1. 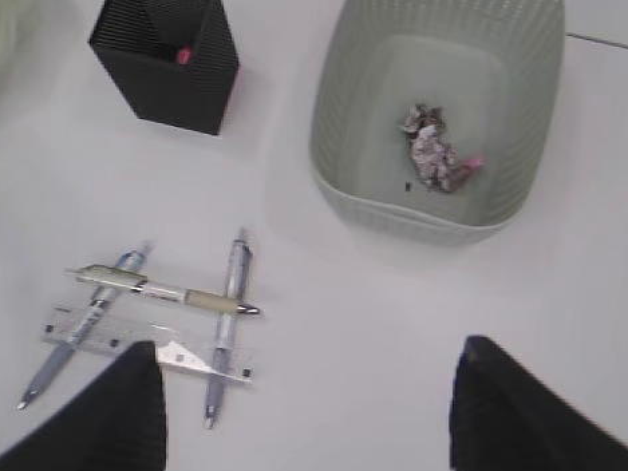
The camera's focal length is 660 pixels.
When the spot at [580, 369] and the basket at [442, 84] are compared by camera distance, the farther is the basket at [442, 84].
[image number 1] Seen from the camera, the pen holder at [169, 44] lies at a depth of 547 millimeters.
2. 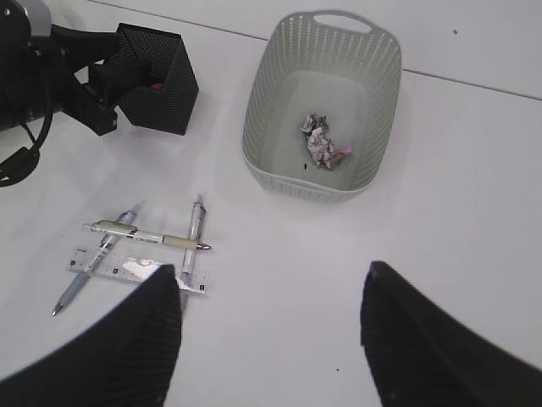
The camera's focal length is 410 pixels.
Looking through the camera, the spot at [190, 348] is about 457 millimeters away.
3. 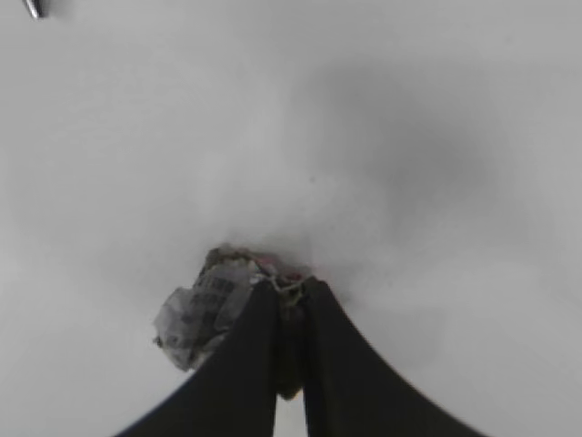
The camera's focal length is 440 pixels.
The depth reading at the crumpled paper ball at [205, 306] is 116 millimeters.
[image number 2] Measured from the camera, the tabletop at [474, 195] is 511 millimeters away.
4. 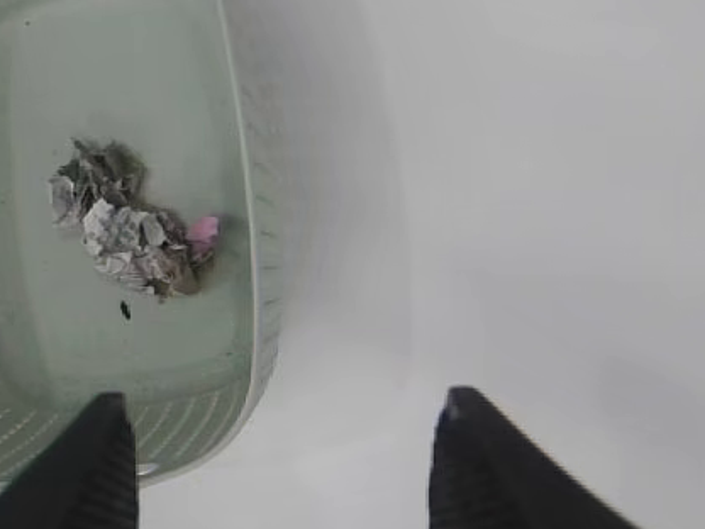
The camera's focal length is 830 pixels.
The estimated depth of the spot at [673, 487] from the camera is 327 millimeters.
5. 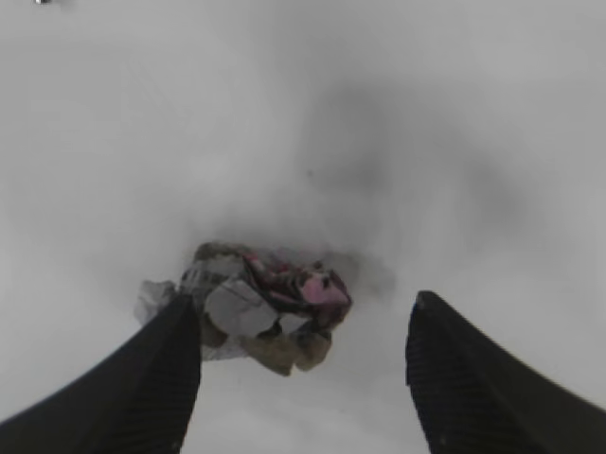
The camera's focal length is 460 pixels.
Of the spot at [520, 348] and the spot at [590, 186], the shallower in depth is the spot at [590, 186].
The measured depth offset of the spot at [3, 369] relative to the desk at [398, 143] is 33 millimeters.
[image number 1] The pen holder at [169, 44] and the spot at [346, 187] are 192 millimeters apart.
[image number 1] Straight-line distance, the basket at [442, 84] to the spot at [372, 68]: 60 millimeters.
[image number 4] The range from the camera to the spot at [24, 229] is 353 millimeters.
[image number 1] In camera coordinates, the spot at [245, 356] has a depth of 485 millimeters.
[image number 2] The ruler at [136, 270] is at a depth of 480 millimeters.
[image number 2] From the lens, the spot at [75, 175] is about 520 millimeters away.
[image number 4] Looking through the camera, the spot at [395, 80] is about 338 millimeters away.
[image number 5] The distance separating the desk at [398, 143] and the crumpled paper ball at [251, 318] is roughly 59 millimeters.
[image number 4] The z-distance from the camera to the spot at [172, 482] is 346 millimeters.
